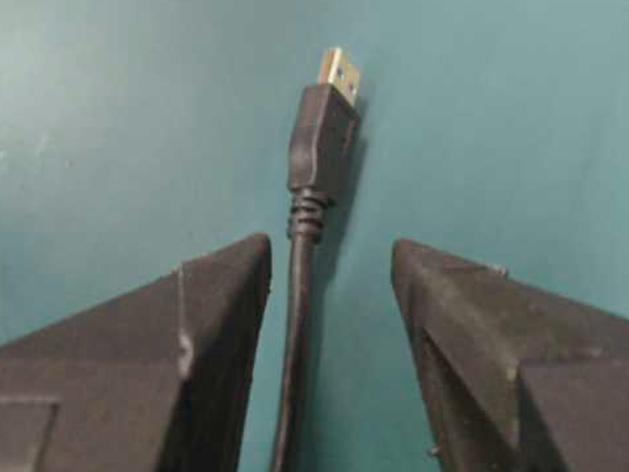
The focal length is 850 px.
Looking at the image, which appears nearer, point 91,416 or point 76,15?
point 91,416

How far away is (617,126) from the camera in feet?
0.746

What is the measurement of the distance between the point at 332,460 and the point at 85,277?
67mm

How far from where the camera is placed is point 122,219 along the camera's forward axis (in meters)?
0.196

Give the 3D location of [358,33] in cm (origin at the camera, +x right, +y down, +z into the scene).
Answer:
(1.2, -5.5, 23.1)

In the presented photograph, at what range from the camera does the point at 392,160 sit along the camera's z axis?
0.700ft

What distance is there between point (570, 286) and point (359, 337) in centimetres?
5.4

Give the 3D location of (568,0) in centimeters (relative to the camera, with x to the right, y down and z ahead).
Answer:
(7.3, -6.8, 24.6)

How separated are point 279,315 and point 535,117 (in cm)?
9.0

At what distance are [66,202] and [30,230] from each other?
10 mm

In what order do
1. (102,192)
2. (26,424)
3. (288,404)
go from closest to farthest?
(26,424) < (288,404) < (102,192)

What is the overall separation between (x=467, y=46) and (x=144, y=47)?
0.087 meters

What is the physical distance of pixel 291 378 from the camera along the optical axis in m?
0.179

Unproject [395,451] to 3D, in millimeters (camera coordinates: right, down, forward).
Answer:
(17, 45, 179)

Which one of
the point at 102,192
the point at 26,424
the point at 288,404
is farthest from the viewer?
the point at 102,192

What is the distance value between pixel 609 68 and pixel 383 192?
3.12 inches

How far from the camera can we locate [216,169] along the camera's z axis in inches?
8.08

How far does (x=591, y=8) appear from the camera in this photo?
24.6 centimetres

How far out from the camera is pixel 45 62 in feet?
0.698

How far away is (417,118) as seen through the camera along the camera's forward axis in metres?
0.220

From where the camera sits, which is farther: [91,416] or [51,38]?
[51,38]

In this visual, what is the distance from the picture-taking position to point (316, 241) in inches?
7.55
